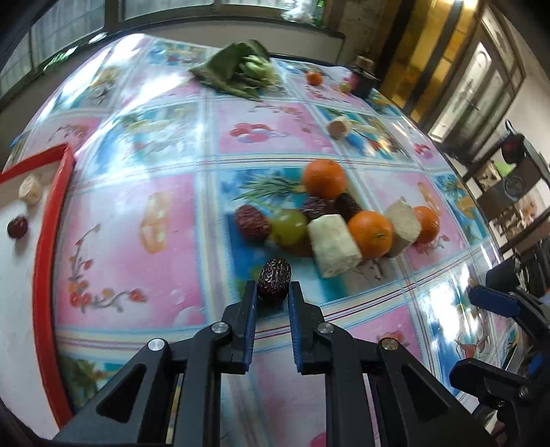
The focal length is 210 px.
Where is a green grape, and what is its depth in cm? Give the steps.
Position in the image: (289, 224)
Edges: (289, 209), (289, 246)
Span in pixels = 246 - 209 = 37 px
True span ≈ 2.5 cm
Distance = focal length × true span / span in pixels = 210 × 2.5 / 37 = 14.2 cm
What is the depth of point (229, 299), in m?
0.123
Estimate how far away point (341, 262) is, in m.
0.124
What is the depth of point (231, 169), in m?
0.177
